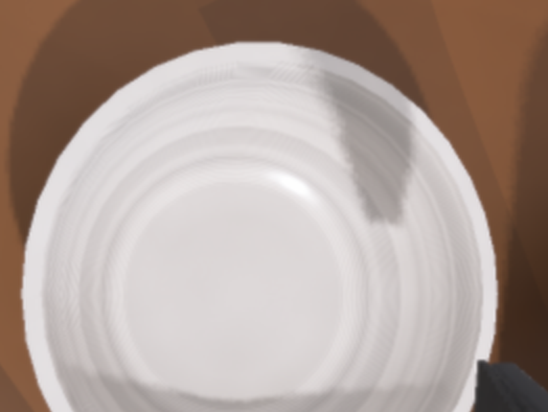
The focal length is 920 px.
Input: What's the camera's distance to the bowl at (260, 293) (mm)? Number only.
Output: 187
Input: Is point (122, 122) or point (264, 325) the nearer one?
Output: point (122, 122)
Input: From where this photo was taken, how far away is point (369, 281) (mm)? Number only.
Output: 192
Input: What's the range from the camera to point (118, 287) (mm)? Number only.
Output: 177
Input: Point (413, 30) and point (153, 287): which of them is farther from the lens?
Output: point (413, 30)
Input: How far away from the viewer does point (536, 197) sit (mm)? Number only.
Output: 216
